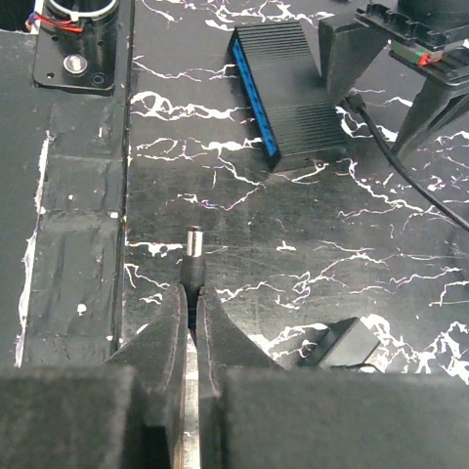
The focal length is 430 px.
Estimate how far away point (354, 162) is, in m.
0.392
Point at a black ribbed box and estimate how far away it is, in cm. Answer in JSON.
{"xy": [297, 117], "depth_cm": 36.7}
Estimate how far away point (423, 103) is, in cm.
29.5
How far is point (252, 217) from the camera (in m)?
0.358
